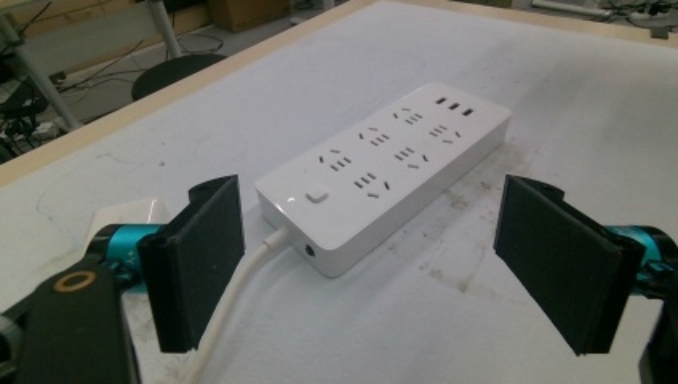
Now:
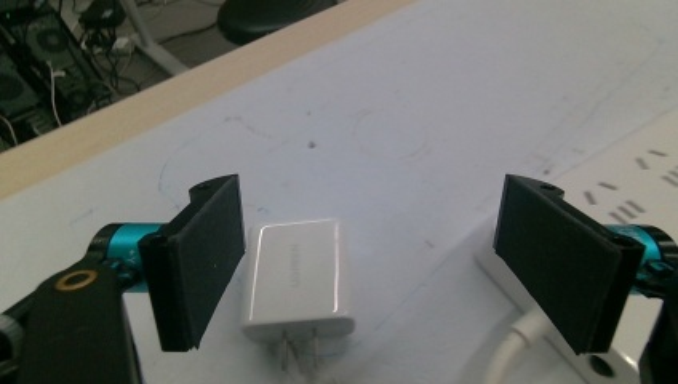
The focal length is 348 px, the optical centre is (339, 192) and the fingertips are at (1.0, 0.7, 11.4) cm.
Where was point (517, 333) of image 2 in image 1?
[264, 243]
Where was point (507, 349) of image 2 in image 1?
[255, 253]
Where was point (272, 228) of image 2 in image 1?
[108, 209]
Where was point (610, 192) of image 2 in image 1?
[334, 155]
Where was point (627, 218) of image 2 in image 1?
[340, 167]
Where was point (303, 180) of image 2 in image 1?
[150, 186]
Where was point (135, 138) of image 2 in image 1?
[21, 179]
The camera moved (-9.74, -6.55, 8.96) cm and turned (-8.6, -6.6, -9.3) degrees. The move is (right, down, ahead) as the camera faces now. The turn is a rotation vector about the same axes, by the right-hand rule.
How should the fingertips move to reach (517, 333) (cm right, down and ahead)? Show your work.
Match in image 1: (264, 243)
Lens distortion: small
Without the rotation = (264, 243) rotated by (8.6, 6.6, 9.3) degrees = (303, 181)
Disparity in x = 303 − 517 = -214 px
Pixels from centre = 303 − 339 = -36 px
Depth = (focal length × move right − pixels from centre × move ahead) / disparity = (348 × (-9.74) − (-36) × 8.96) / (-214) = (-3389.52 − (-322.56)) / (-214) = -3066.96 / (-214) = 14.3 cm
Right of the camera = (x − centre x) × depth / focal length = (517 − 339) × 14.3 / 348 = 7.3 cm
Down from the camera = (y − centre y) × depth / focal length = (333 − 192) × 14.3 / 348 = 5.8 cm
From the fingertips = (right, down, depth) − fingertips = (7.3, 5.8, 14.3) − (1.0, 0.7, 11.4) = (6.3, 5.1, 2.9) cm
Between the fingers? no
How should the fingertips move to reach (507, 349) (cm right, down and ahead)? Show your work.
Match in image 1: (255, 253)
Lens distortion: small
Without the rotation = (255, 253) rotated by (8.6, 6.6, 9.3) degrees = (293, 189)
Disparity in x = 293 − 507 = -214 px
Pixels from centre = 293 − 339 = -46 px
Depth = (focal length × move right − pixels from centre × move ahead) / disparity = (348 × (-9.74) − (-46) × 8.96) / (-214) = (-3389.52 − (-412.16)) / (-214) = -2977.36 / (-214) = 13.9 cm
Right of the camera = (x − centre x) × depth / focal length = (507 − 339) × 13.9 / 348 = 6.7 cm
Down from the camera = (y − centre y) × depth / focal length = (349 − 192) × 13.9 / 348 = 6.3 cm
From the fingertips = (right, down, depth) − fingertips = (6.7, 6.3, 13.9) − (1.0, 0.7, 11.4) = (5.7, 5.6, 2.5) cm
Between the fingers? no
